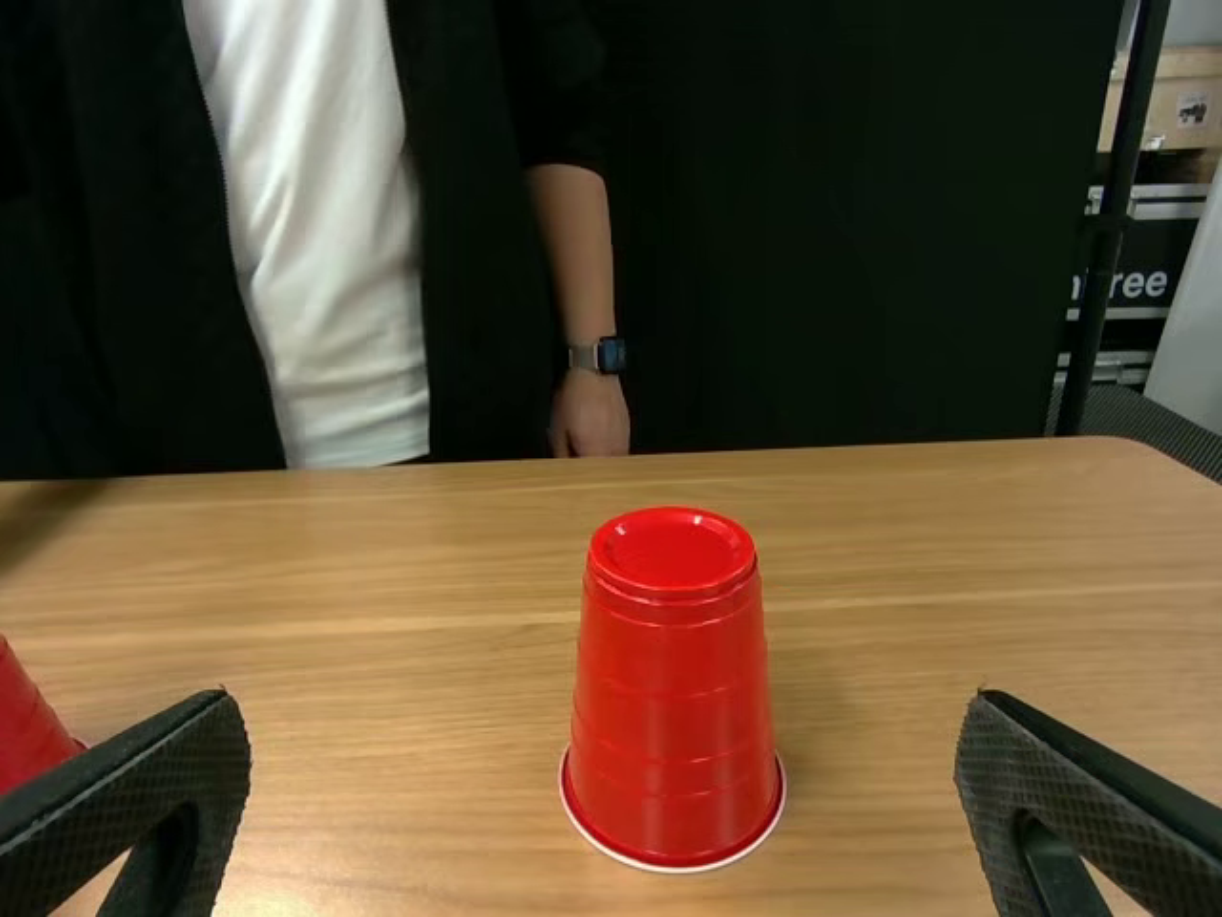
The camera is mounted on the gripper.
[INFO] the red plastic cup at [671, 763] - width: 7.4 cm
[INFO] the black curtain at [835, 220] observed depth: 83.2 cm
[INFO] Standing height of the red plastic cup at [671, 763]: 11.6 cm
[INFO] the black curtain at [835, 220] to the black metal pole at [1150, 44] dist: 50.8 cm
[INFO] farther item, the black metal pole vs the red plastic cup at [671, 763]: The black metal pole
